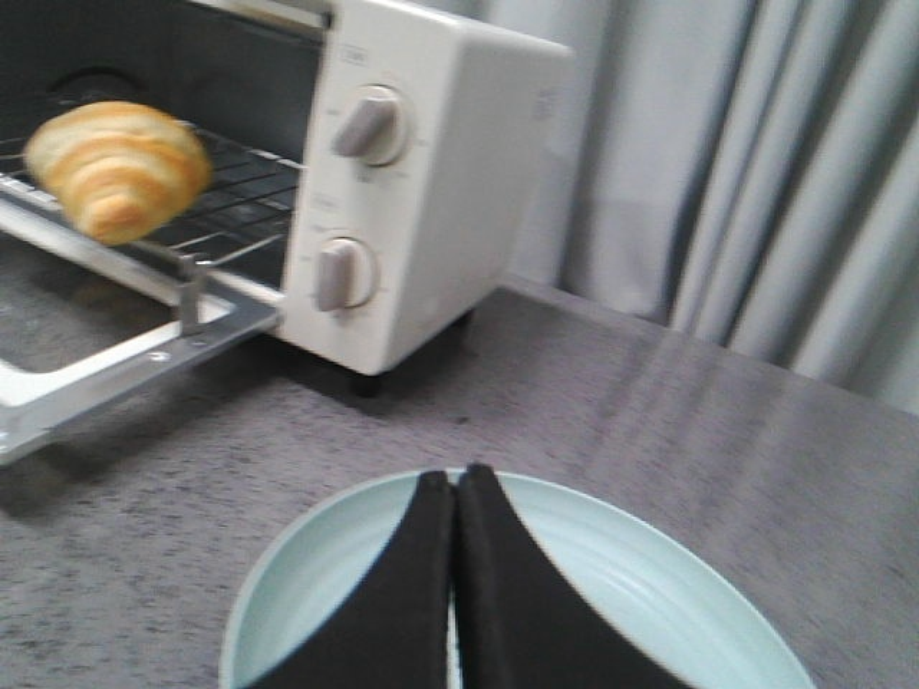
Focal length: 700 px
<question>gripper aperture needed for the bread @ column 122, row 165? Roughly is fine.</question>
<answer>Around 7 centimetres</answer>
<question>Let me check the distance from the bread @ column 122, row 165 to the pale green plate @ column 662, row 596. Roughly is fine.</question>
<answer>Around 31 centimetres</answer>
<question>What's the camera's distance to the bread @ column 122, row 165? Roughly is fine.</question>
<answer>Around 33 centimetres</answer>
<question>I want to know how far the pale green plate @ column 662, row 596 is from the camera. Roughly is fine.</question>
<answer>Around 29 centimetres</answer>
